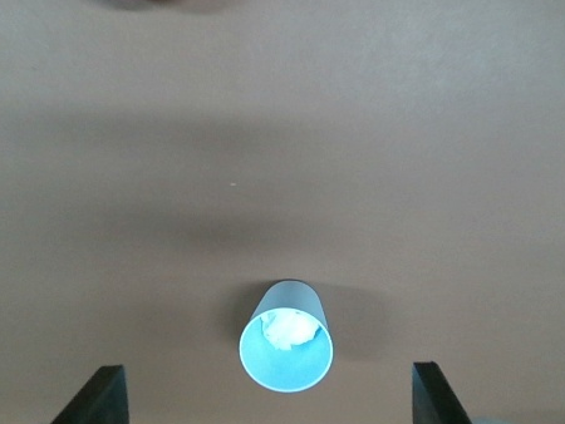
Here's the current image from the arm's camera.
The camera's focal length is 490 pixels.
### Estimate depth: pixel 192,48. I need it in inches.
Approximately 16.5 in

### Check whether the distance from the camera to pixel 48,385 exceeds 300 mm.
Yes

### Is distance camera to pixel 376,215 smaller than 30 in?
Yes

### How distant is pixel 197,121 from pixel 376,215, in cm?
Approximately 18.3 cm

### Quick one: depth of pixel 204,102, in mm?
Approximately 430 mm

